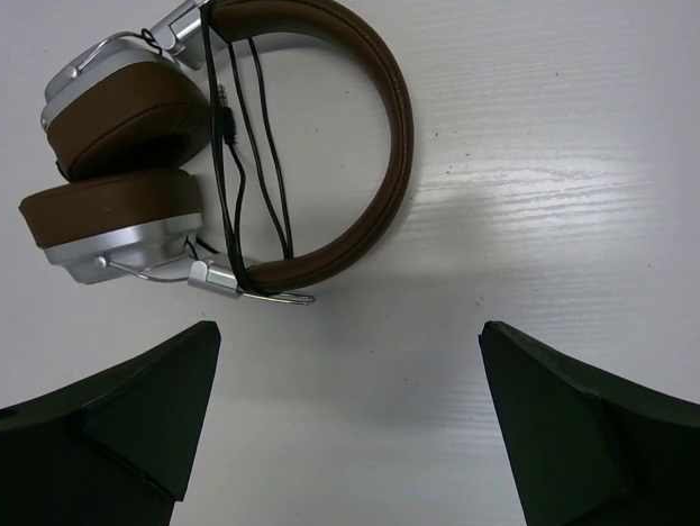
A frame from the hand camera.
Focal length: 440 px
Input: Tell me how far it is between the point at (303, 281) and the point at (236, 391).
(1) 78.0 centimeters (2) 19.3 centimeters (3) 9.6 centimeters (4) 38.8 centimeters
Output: 3
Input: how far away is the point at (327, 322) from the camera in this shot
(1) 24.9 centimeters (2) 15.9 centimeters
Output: 1
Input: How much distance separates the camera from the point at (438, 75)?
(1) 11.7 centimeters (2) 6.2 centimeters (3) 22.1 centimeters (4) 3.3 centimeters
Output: 3
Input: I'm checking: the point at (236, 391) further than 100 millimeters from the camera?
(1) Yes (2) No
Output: 1
